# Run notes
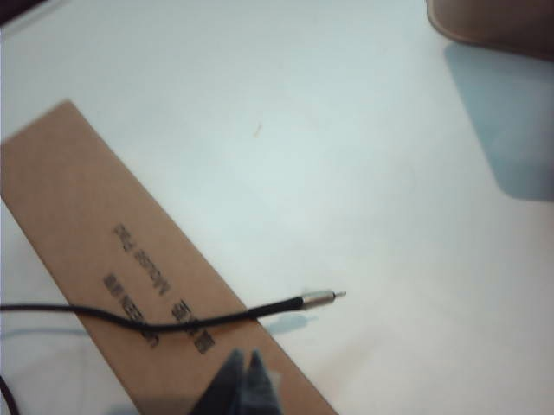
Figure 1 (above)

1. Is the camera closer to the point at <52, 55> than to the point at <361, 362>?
No
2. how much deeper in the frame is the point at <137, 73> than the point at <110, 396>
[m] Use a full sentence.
Taking the point at <110, 396> as the reference, the point at <137, 73> is farther away by 0.11m.
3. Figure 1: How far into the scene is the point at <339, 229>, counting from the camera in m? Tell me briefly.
Measured from the camera, the point at <339, 229> is 0.28m away.
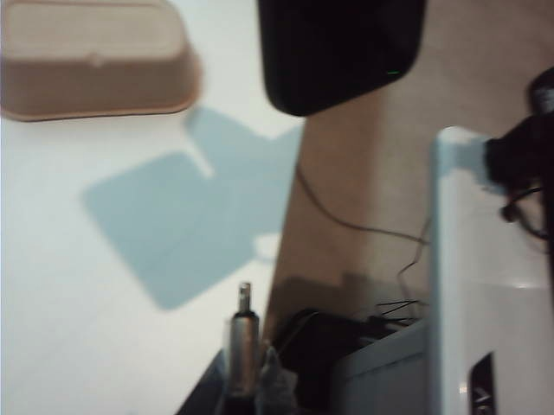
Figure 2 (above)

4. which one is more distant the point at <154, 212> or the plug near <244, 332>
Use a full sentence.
Of the point at <154, 212> and the plug near <244, 332>, the more distant from the viewpoint is the point at <154, 212>.
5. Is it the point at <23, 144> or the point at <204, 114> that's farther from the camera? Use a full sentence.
Seen from the camera, of the point at <23, 144> and the point at <204, 114> the further one is the point at <204, 114>.
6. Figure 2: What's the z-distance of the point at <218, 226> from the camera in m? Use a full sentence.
The range from the camera to the point at <218, 226> is 0.35m.
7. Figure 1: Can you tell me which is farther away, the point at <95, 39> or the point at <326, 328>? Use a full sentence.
Out of the point at <95, 39> and the point at <326, 328>, the one further from the camera is the point at <95, 39>.
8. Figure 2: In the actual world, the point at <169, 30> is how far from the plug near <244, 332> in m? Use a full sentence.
The real-world distance between the point at <169, 30> and the plug near <244, 332> is approximately 0.34m.
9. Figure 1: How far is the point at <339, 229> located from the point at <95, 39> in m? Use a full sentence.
A string stretched from the point at <339, 229> to the point at <95, 39> would measure 0.30m.
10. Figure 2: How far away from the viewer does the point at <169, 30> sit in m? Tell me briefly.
The point at <169, 30> sits 0.36m from the camera.
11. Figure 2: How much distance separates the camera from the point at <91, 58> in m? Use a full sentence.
The camera's distance to the point at <91, 58> comes out to 0.32m.
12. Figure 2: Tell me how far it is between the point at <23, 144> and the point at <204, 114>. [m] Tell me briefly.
The point at <23, 144> and the point at <204, 114> are 0.16m apart.
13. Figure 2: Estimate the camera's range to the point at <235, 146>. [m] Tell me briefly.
The scene depth at the point at <235, 146> is 0.39m.
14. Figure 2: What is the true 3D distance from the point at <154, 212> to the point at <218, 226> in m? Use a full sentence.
The distance separating the point at <154, 212> and the point at <218, 226> is roughly 0.06m.
